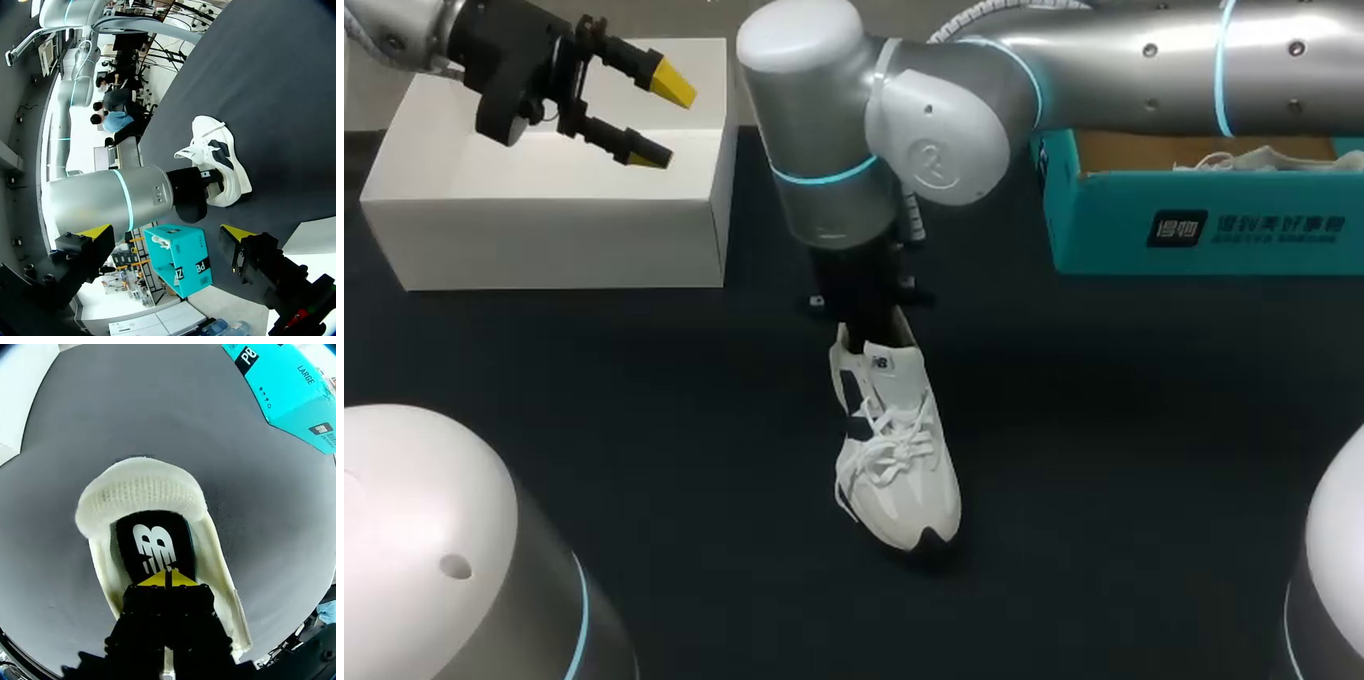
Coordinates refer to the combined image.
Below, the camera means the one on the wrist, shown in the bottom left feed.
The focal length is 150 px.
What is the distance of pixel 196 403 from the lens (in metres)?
0.158

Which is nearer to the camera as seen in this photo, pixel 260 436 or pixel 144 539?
pixel 144 539

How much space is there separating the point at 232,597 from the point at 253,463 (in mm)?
173

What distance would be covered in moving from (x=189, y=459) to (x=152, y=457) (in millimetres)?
42

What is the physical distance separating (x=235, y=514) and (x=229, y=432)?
11.4 cm

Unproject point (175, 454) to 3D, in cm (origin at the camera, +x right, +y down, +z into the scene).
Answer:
(0.8, -6.4, 15.5)

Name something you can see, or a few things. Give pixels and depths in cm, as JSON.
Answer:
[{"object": "black insole", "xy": [153, 543], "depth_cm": 12.6}]

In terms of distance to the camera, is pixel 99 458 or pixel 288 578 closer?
pixel 99 458

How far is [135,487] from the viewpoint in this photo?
0.292 ft

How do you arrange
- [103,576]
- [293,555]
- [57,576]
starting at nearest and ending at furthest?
[103,576] < [57,576] < [293,555]

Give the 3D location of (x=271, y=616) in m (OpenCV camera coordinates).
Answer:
(0.236, 0.235, 0.205)

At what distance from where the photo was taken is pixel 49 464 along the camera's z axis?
0.128 meters

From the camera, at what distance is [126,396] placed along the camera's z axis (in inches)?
5.55

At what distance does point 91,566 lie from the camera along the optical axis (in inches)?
5.61

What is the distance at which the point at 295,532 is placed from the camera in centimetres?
20.2

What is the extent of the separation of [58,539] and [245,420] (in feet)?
0.997

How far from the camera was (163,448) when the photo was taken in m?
0.153

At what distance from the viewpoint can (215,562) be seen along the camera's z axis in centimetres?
11.7
